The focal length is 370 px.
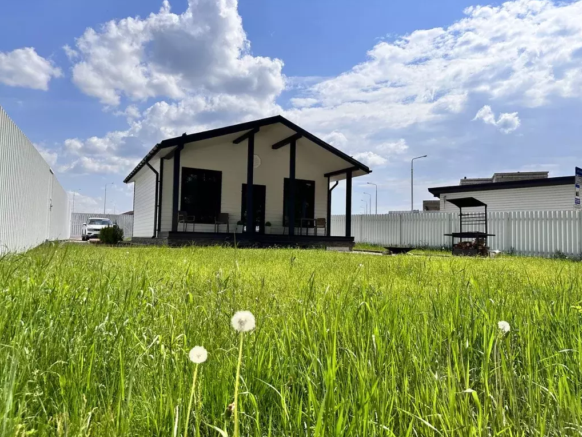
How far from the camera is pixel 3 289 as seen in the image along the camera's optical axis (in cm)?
224

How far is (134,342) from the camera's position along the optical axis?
1.69 m

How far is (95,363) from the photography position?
146cm

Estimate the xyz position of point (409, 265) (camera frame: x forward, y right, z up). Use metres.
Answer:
(5.79, 1.82, -0.72)

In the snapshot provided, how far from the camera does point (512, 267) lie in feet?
20.1

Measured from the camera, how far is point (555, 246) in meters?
16.3

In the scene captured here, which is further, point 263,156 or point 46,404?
point 263,156

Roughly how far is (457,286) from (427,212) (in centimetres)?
1981

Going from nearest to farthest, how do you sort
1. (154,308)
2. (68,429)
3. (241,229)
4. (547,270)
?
(68,429) → (154,308) → (547,270) → (241,229)

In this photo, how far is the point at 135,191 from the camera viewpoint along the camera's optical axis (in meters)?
21.2

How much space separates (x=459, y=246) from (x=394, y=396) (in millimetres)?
13179

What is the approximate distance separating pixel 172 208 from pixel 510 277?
11001mm

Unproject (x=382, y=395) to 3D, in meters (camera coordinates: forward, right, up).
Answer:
(1.14, 0.28, -0.54)

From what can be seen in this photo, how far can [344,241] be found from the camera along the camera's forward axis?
51.1ft

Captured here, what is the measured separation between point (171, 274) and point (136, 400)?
2764mm

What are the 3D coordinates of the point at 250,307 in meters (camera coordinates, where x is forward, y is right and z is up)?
(2.44, -0.27, -0.58)

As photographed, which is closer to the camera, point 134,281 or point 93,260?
point 134,281

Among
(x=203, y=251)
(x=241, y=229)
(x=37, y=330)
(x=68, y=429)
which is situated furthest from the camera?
(x=241, y=229)

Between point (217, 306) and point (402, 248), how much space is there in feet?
35.7

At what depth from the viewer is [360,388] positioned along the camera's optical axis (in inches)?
43.6

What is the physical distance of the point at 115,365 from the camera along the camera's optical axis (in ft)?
4.68

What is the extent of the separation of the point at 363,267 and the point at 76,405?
14.4ft

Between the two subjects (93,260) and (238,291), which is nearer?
(238,291)
